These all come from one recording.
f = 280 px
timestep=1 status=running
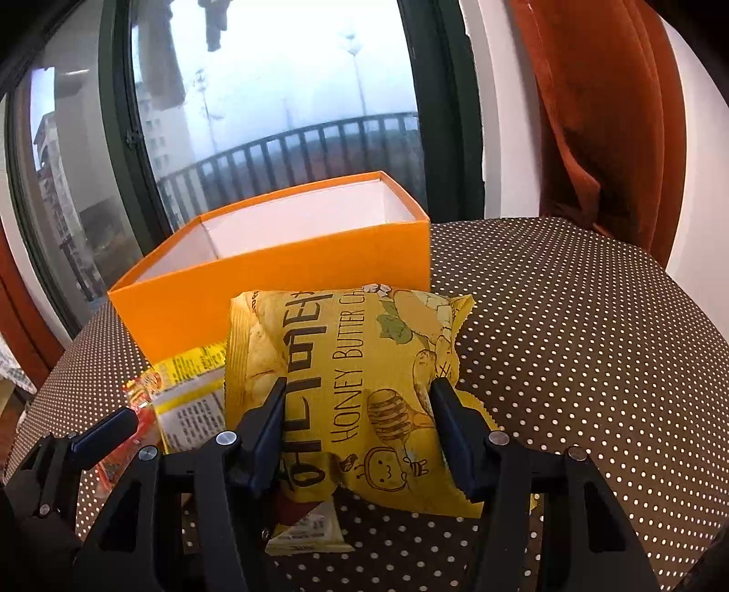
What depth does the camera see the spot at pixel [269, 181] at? 0.610 m
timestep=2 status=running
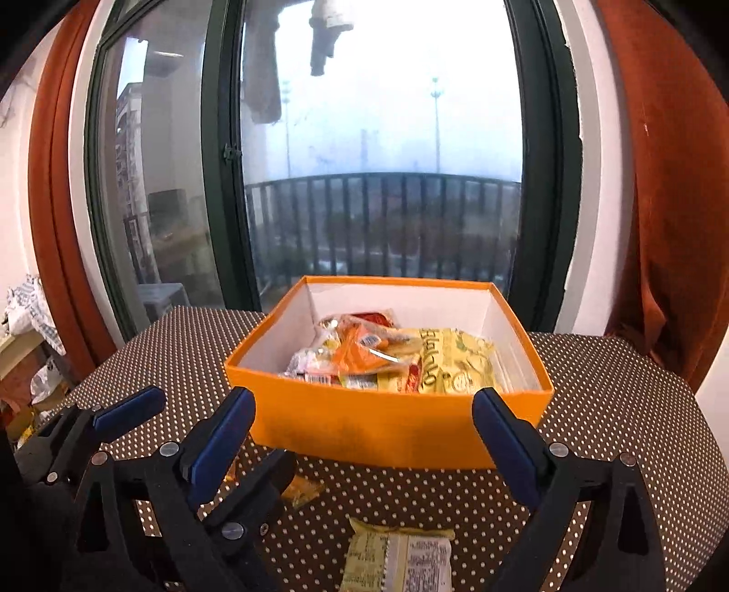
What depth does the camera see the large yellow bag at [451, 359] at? 0.284 m
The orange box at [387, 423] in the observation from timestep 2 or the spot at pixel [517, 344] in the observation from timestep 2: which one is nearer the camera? the orange box at [387, 423] in the observation from timestep 2
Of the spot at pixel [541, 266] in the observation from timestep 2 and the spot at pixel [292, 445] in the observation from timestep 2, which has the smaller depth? the spot at pixel [292, 445] in the observation from timestep 2
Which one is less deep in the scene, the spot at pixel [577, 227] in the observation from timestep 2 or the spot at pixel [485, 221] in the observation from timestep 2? the spot at pixel [577, 227] in the observation from timestep 2
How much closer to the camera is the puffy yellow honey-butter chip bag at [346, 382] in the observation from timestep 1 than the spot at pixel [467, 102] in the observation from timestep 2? 0.374 m
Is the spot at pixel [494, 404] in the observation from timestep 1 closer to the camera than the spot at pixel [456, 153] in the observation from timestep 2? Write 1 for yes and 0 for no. 1
